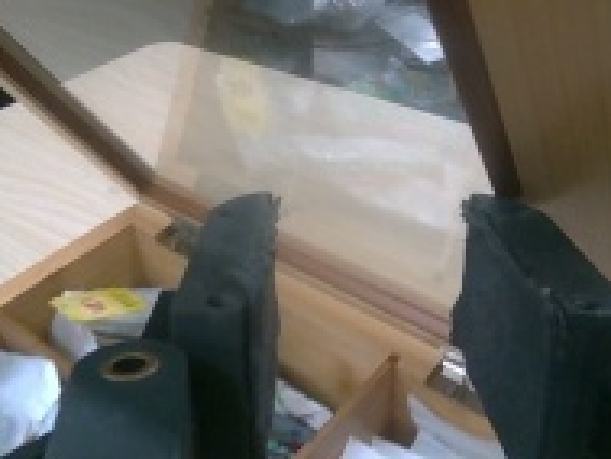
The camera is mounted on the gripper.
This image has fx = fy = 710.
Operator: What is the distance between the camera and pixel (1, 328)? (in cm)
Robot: 27.0 cm
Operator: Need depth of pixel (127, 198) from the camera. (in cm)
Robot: 45.7 cm
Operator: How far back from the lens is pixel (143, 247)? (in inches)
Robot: 12.2 in
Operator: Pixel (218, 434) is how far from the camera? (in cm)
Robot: 7.7 cm
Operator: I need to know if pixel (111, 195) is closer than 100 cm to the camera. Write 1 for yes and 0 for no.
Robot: 1
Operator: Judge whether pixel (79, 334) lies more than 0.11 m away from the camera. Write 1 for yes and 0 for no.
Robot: 1
